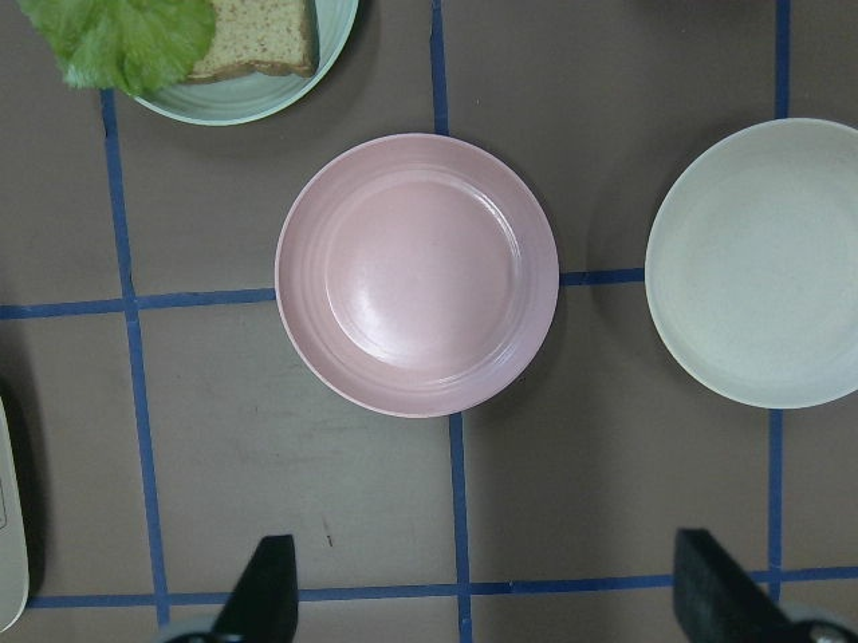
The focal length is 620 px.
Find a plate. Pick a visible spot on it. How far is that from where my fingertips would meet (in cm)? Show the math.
Where the fingertips would meet: at (480, 546), depth ≈ 16.0 cm
Plate: at (416, 267), depth ≈ 46.4 cm
Forward = object depth - fingertip depth = 46.4 - 16.0 = 30.4 cm
Right of the fingertips ≈ -2.5 cm
Down from the fingertips ≈ -10.0 cm
Total distance = √(forward² + right² + down²) = √(30.4² + (-2.5)² + (-10.0)²) = 32.1 cm
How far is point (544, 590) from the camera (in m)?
0.492
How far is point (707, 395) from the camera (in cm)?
47.0
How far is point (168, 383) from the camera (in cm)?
48.2
